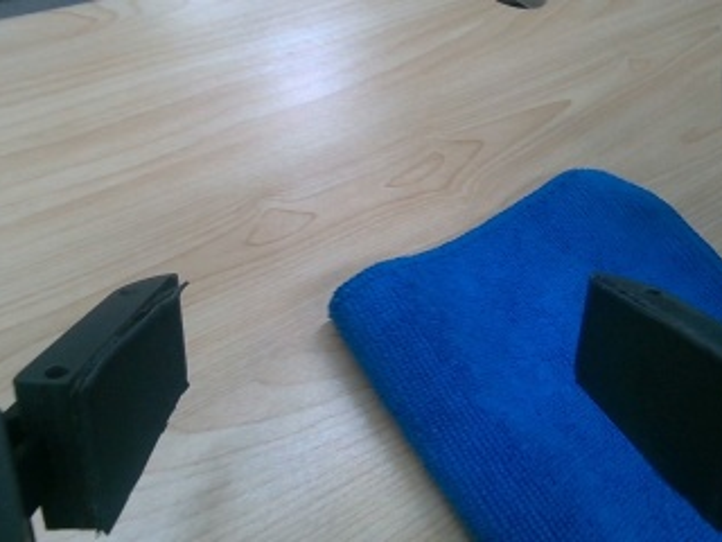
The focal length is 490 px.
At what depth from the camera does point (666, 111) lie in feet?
0.950

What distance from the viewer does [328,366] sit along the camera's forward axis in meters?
0.168

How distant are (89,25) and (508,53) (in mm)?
236

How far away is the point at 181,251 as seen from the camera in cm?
18.2

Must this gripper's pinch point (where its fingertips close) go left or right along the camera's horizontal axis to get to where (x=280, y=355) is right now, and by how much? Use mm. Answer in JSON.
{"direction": "left", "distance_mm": 29}

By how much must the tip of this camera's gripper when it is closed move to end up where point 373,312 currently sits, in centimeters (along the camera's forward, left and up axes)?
(4.7, -0.2, -0.6)

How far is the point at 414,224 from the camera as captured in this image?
0.210m

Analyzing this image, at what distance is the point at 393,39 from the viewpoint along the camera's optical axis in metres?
0.286

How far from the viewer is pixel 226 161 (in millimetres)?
211

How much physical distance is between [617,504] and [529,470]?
1.09 inches

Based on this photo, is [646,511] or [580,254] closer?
[646,511]

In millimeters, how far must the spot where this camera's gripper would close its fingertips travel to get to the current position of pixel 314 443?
63

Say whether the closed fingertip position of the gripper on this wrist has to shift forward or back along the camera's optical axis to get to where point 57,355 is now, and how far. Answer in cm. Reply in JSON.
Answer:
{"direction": "back", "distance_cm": 4.8}

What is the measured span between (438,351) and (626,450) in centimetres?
6.7

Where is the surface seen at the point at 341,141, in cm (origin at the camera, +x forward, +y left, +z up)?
(23.0, 0.9, 6.1)

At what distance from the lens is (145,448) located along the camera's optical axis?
0.079m

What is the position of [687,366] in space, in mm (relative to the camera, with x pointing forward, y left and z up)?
(76, -49, -14)

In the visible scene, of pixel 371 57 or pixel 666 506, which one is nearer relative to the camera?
pixel 666 506

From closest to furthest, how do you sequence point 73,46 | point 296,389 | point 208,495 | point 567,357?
1. point 208,495
2. point 296,389
3. point 567,357
4. point 73,46

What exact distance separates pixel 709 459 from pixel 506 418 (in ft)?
0.294

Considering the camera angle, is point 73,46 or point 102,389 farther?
point 73,46

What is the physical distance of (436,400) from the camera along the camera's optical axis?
156 millimetres

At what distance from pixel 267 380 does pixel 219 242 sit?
5.9 cm

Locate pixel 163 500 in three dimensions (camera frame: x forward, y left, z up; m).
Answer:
(0.136, 0.057, -0.066)

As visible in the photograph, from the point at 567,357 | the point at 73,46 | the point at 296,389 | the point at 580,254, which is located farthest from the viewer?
the point at 73,46

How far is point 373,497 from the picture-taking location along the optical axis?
147mm

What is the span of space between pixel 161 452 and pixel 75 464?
0.286 ft
